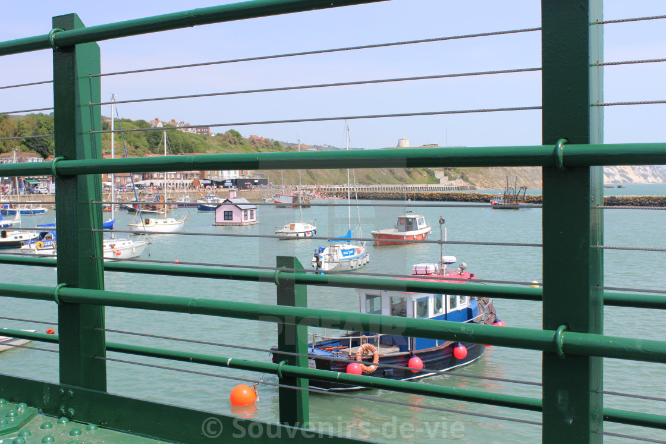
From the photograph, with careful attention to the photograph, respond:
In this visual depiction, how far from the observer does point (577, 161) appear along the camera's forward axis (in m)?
1.12

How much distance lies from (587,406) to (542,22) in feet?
2.72

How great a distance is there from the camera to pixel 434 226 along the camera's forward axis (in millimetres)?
38875

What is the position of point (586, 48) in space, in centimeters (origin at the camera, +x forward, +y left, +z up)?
(115, -52, 36)

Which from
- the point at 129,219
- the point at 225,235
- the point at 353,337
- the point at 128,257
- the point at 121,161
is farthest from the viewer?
the point at 129,219

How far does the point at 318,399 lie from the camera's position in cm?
1210

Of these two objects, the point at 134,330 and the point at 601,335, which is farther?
the point at 134,330

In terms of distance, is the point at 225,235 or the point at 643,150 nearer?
the point at 643,150

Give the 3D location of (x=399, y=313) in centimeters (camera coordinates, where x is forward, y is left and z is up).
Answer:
(1055, -127, -174)

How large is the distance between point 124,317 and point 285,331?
685 inches

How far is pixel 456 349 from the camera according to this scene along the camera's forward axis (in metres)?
12.0

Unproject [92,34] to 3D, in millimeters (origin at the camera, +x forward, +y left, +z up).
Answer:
(1755, 760, 592)

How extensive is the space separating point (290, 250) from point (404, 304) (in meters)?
10.2

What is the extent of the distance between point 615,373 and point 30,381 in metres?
14.1

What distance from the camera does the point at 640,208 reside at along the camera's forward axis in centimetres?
147

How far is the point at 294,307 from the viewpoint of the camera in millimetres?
1448

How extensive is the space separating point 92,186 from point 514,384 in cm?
1293

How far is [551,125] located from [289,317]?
775mm

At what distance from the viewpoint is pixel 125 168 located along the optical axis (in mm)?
1706

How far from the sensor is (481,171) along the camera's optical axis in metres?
9.56

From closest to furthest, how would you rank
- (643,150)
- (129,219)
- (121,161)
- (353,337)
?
1. (643,150)
2. (121,161)
3. (353,337)
4. (129,219)

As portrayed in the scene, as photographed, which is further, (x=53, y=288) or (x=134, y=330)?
(x=134, y=330)

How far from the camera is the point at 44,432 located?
1.76m
